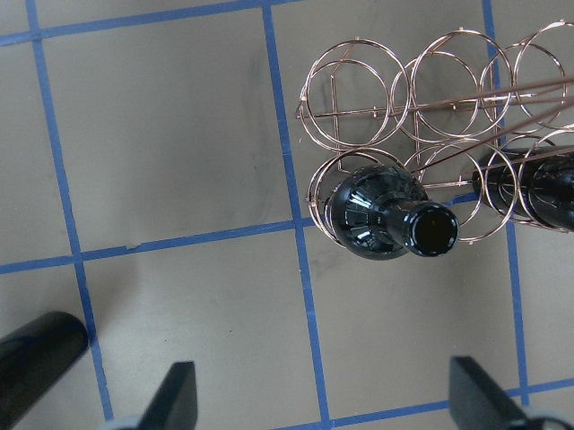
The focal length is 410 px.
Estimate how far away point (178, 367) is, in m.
0.139
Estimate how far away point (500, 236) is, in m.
0.468
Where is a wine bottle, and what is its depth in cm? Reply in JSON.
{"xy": [381, 215], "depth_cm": 26.2}
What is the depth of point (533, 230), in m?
0.468
